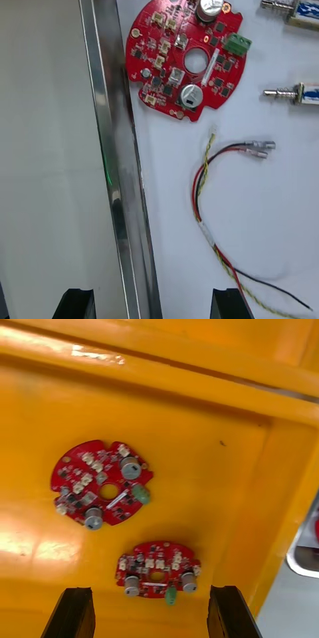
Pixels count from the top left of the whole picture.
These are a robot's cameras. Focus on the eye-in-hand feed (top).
[request] is the camera less than 40 cm away from the red circuit board at (x=187, y=57)
Format: JSON
[reply] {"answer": true}
[request] is the camera less than 30 cm away from point (x=309, y=32)
Format: JSON
[reply] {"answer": true}
[request] is the camera less than 8 cm away from point (x=126, y=180)
Format: JSON
[reply] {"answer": false}
[request] is the camera less than 30 cm away from point (x=293, y=185)
Format: JSON
[reply] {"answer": true}
[request] is the camera less than 10 cm away from point (x=228, y=95)
Format: JSON
[reply] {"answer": false}
[request] is the camera less than 40 cm away from point (x=118, y=79)
Format: JSON
[reply] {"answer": true}
[request] Would point (x=123, y=188) be more than 35 cm from the camera in this shot? Format: JSON
[reply] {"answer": false}
[request] Give me the depth of point (x=186, y=159). Answer in cm. Format: JSON
[reply] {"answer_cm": 21.7}
